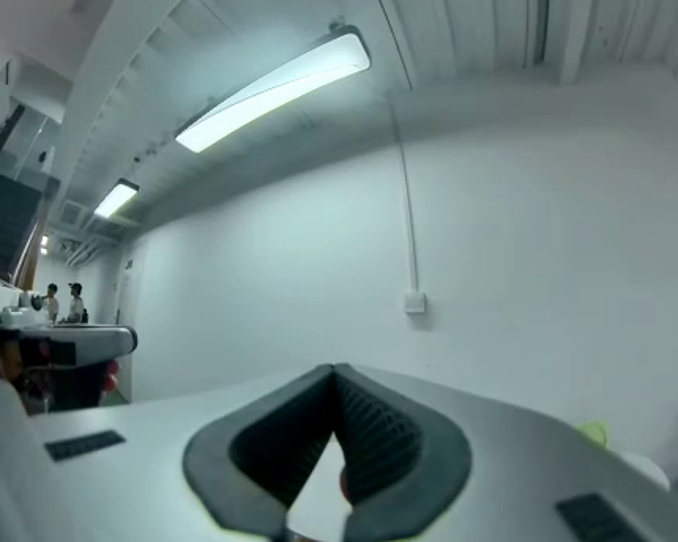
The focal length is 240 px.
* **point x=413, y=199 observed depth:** 110 centimetres
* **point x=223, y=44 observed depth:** 88 centimetres
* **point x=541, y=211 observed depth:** 82 centimetres
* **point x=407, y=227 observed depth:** 109 centimetres
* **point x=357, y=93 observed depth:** 128 centimetres
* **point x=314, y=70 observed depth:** 79 centimetres
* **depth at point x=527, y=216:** 85 centimetres
